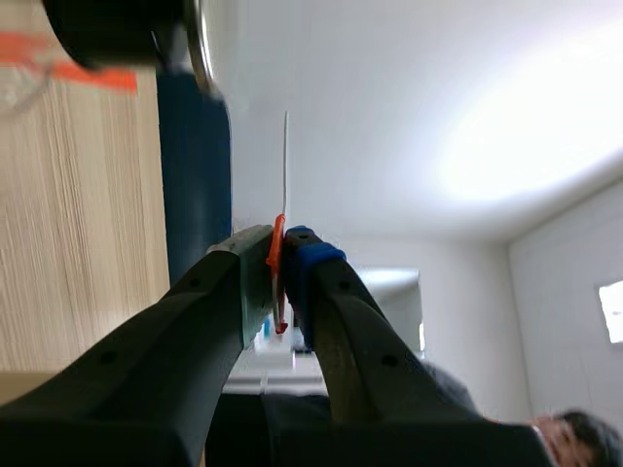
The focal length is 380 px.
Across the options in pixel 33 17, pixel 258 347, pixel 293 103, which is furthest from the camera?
pixel 258 347

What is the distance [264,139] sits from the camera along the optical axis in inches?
66.19

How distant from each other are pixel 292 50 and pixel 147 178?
908mm

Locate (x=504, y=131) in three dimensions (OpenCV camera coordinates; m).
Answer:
(0.794, -0.422, 1.601)

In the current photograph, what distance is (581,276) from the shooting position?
7.094ft

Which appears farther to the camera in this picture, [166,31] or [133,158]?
[133,158]

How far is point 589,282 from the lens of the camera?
6.907 feet

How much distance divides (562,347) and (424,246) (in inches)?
42.24

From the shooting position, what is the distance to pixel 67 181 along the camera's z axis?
0.957 feet

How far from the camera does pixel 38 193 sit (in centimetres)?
25.9

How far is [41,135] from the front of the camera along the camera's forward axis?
10.19 inches

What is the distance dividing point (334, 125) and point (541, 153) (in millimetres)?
983

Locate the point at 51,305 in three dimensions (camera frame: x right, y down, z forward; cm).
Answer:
(-19.7, 5.5, 27.8)

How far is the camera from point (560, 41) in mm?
1157

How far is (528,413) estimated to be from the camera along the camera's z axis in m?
2.525

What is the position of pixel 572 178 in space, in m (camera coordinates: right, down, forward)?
(1.325, -0.274, 1.952)

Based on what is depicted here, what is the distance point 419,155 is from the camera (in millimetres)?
1794

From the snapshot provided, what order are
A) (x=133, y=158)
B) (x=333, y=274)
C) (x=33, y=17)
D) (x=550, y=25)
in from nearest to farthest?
1. (x=333, y=274)
2. (x=33, y=17)
3. (x=133, y=158)
4. (x=550, y=25)

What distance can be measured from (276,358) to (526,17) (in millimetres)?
2082

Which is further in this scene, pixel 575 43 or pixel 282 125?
pixel 282 125

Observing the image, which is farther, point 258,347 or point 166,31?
point 258,347

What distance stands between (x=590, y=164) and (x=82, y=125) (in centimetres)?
215.8

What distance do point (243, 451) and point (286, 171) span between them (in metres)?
1.326
